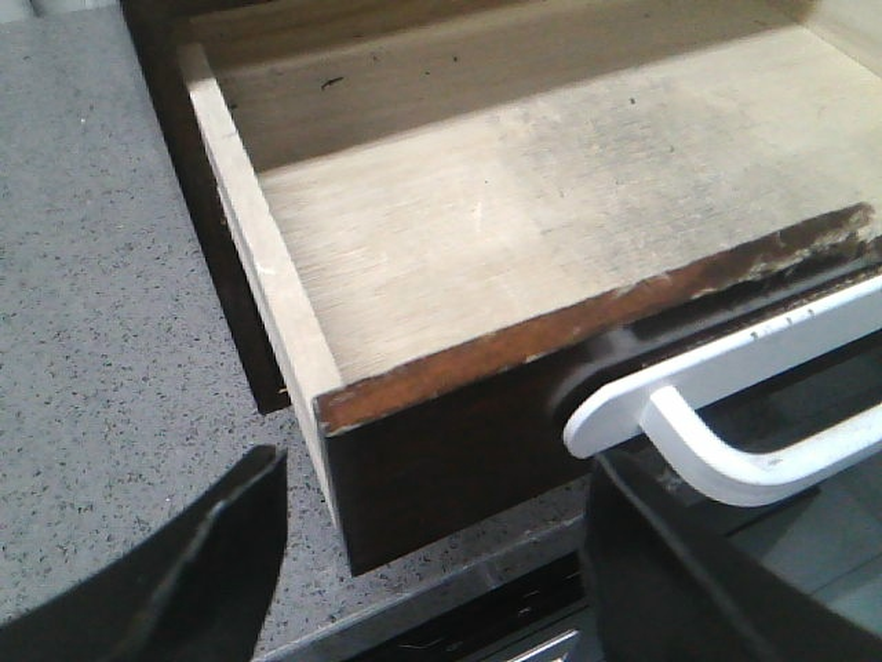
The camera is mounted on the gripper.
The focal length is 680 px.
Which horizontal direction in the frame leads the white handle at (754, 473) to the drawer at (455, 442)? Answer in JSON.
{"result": "left"}
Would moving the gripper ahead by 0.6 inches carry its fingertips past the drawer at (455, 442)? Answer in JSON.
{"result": false}
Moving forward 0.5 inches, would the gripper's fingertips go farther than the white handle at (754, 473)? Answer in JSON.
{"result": false}
